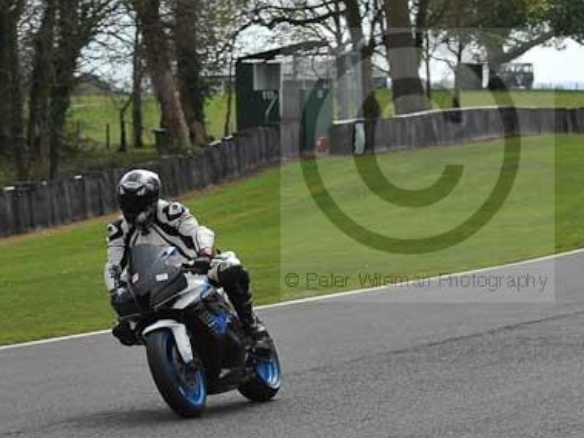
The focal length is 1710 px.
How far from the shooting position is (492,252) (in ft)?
87.5

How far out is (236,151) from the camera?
4623cm

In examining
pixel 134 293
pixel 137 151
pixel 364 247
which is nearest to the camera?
pixel 134 293

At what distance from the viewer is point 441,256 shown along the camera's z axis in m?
26.5

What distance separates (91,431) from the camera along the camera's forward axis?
10633 millimetres

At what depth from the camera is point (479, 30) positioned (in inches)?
3014

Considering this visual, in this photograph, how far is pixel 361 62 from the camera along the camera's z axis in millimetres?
56069

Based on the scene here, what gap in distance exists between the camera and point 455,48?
7293 cm

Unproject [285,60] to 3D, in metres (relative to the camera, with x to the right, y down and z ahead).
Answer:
(-0.21, -5.25, 56.94)

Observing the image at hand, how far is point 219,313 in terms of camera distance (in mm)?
11498

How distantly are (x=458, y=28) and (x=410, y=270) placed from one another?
48266 mm

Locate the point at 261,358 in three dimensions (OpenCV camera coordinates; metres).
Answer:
(-0.21, 0.95, 11.73)

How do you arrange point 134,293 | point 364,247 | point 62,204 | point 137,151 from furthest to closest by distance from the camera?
point 137,151
point 62,204
point 364,247
point 134,293

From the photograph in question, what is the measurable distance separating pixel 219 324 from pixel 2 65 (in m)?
39.9

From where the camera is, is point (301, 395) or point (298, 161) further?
point (298, 161)

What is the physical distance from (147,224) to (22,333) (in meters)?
7.57

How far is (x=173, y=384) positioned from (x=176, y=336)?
299mm

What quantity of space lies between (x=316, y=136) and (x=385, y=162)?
4967 mm

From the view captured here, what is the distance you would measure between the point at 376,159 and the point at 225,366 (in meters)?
34.6

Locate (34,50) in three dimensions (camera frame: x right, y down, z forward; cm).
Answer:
(-733, -482, 4935)

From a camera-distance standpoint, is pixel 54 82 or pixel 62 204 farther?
pixel 54 82

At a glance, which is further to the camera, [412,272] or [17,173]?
[17,173]

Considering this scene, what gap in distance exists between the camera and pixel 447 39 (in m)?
71.1
